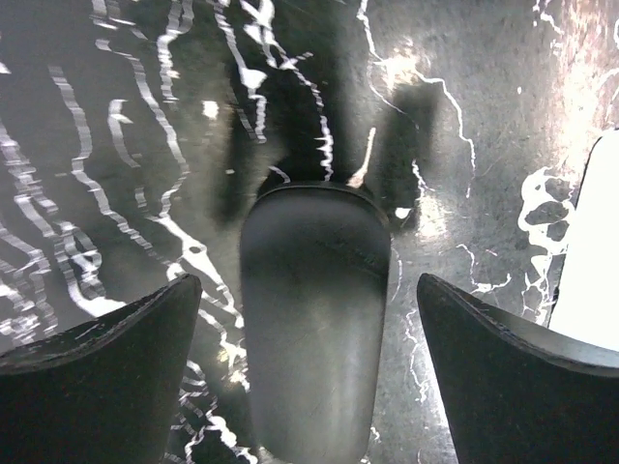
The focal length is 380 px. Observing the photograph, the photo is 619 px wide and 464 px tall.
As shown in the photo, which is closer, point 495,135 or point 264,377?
point 495,135

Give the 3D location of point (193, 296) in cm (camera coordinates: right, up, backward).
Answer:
(-4.6, -2.3, -14.4)

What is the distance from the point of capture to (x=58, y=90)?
0.149m

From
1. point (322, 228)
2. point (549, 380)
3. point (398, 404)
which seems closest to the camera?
point (549, 380)

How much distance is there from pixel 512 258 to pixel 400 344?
0.070 meters

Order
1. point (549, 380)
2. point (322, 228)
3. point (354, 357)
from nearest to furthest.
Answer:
point (549, 380) < point (322, 228) < point (354, 357)

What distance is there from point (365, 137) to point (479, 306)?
7.9cm

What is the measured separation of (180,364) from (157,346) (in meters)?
0.023

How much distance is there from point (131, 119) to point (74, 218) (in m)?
0.058

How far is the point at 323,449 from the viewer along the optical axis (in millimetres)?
185

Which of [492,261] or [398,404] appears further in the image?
[398,404]

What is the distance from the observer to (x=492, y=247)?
0.172m

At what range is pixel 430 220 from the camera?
167 mm

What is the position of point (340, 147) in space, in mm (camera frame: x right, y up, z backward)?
(11, 36, -154)

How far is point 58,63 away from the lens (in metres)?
0.145

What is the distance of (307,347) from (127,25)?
0.466 feet

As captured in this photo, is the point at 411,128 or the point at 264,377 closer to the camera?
the point at 411,128

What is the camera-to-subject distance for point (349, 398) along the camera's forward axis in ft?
0.572

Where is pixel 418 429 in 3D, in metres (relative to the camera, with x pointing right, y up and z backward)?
(0.064, -0.118, -0.230)

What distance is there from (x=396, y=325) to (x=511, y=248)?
6.6cm

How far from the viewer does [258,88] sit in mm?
146

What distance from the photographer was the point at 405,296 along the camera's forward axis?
0.609 ft

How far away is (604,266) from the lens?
0.568 feet
